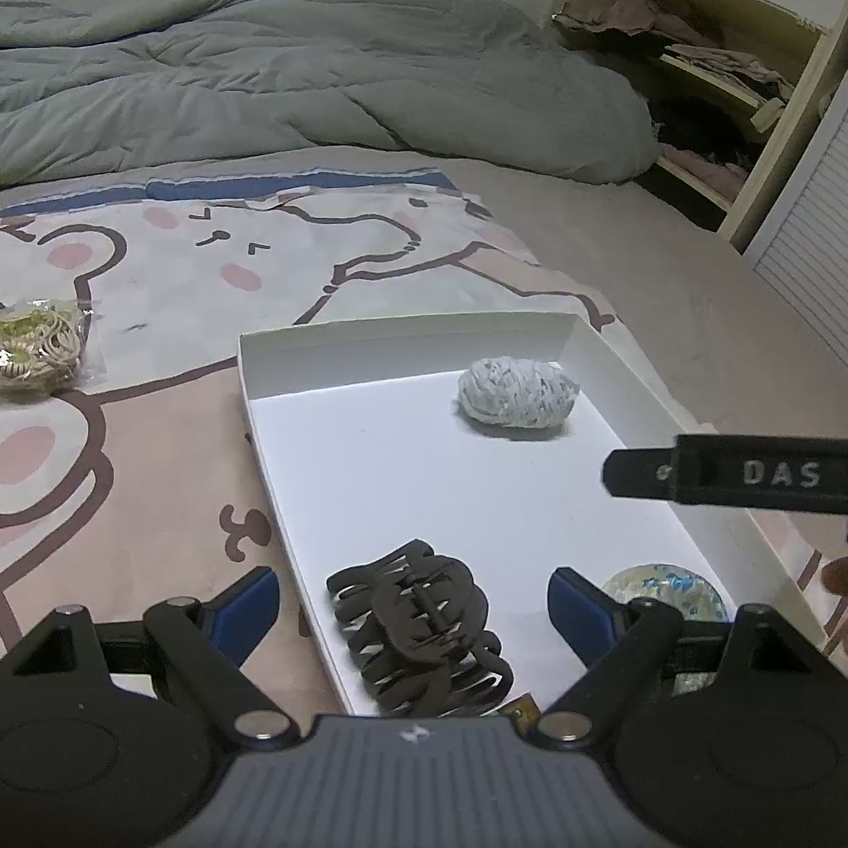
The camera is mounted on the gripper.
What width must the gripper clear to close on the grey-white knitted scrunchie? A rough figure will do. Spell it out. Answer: two inches
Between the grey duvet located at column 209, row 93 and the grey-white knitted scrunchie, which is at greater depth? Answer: the grey duvet
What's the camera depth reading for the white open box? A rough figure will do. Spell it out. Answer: fourteen inches
